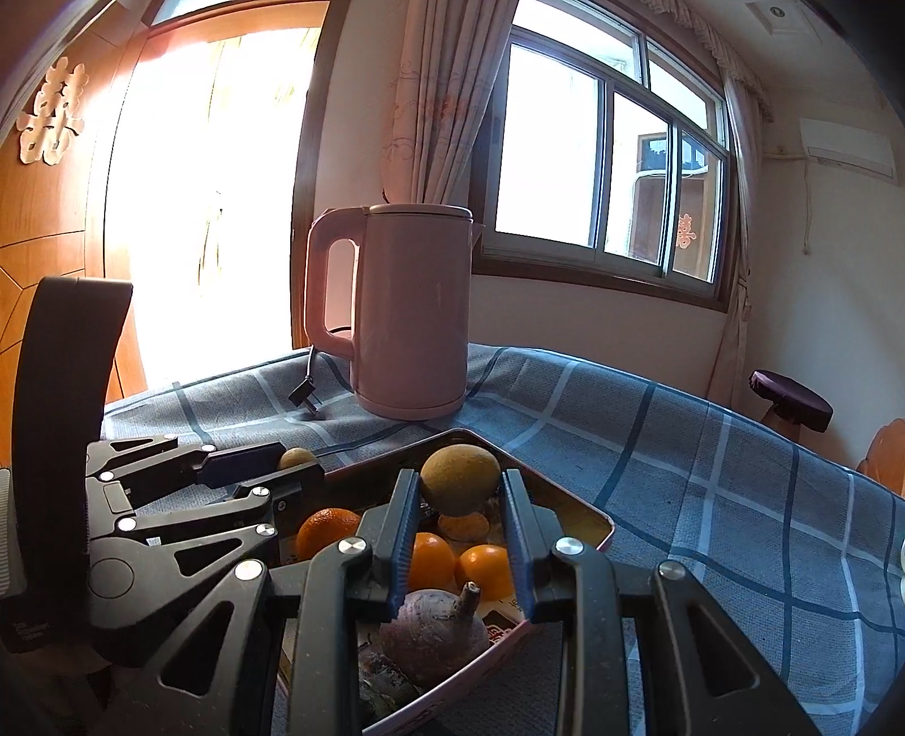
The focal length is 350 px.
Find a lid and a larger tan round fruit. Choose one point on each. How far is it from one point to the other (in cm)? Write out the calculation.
Lid: at (444, 210), depth ≈ 30.8 cm
Larger tan round fruit: at (460, 476), depth ≈ 11.0 cm
Offset across the image ≈ 20.3 cm
Depth offset = 30.8 - 11.0 = 19.8 cm
Distance = √(offset across the image² + depth offset²) = √(20.3² + 19.8²) = 28.4 cm
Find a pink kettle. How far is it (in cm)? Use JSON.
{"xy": [406, 351], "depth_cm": 35.7}
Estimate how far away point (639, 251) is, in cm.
145.5
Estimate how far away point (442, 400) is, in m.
0.387
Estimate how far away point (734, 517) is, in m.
0.237
